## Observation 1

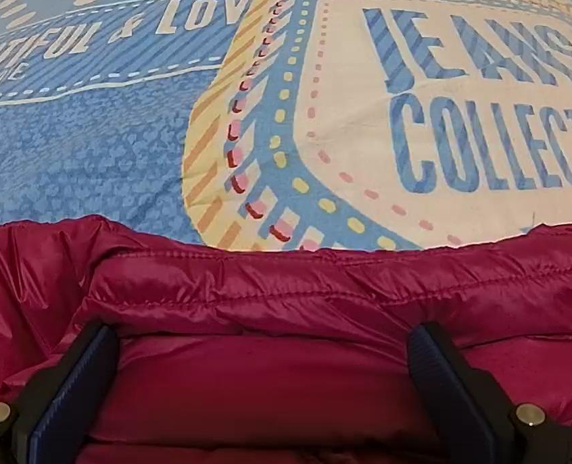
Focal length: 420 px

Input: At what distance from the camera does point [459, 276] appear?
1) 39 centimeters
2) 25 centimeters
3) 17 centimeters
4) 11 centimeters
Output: 4
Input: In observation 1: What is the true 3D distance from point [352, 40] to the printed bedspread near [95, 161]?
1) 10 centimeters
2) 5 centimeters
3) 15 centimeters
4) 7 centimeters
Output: 3
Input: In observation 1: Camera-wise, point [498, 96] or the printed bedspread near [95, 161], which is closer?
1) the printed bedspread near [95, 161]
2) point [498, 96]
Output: 1
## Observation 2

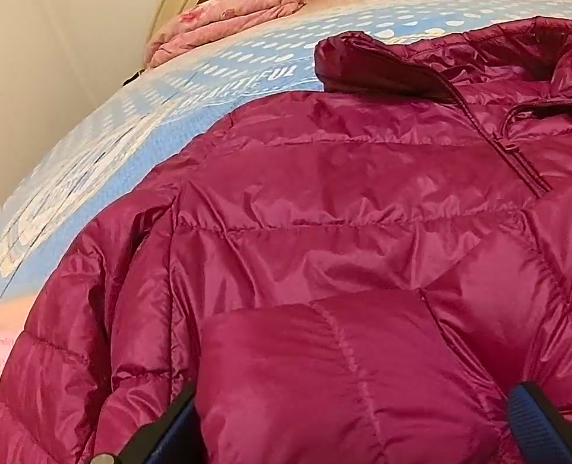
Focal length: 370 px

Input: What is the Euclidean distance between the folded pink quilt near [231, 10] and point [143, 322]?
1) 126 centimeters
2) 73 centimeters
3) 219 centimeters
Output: 1
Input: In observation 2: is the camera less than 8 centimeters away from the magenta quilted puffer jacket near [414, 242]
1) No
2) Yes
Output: 1
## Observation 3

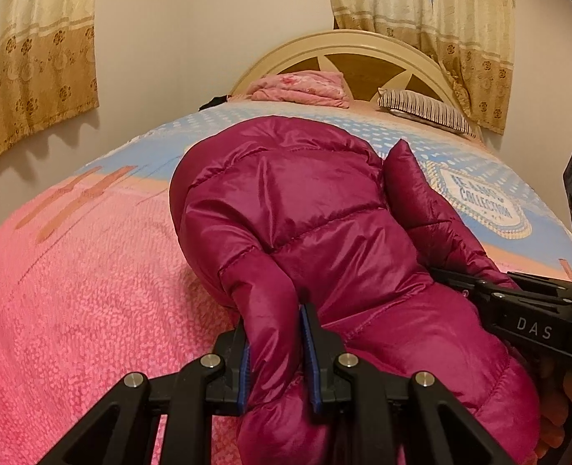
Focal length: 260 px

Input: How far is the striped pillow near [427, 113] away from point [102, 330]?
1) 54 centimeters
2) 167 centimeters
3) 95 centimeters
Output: 2
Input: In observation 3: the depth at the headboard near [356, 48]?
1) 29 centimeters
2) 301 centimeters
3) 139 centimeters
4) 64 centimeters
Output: 3
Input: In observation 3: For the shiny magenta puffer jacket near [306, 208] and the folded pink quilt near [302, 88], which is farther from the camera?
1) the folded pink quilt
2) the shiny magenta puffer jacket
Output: 1
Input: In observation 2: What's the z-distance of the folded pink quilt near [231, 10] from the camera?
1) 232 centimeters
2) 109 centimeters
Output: 2
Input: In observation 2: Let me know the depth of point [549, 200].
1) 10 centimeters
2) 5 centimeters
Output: 1
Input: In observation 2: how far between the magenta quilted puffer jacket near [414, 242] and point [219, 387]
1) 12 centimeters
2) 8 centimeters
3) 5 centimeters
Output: 2
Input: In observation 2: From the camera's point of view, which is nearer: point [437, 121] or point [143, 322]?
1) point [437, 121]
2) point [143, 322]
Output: 2
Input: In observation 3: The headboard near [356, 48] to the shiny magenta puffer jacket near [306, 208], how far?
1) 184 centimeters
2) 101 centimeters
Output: 1
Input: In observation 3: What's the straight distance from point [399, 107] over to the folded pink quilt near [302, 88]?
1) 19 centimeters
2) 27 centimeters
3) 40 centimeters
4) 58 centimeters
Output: 4
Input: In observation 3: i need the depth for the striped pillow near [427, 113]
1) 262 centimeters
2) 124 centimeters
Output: 2
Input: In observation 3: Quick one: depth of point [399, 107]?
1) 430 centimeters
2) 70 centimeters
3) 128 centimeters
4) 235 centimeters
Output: 3
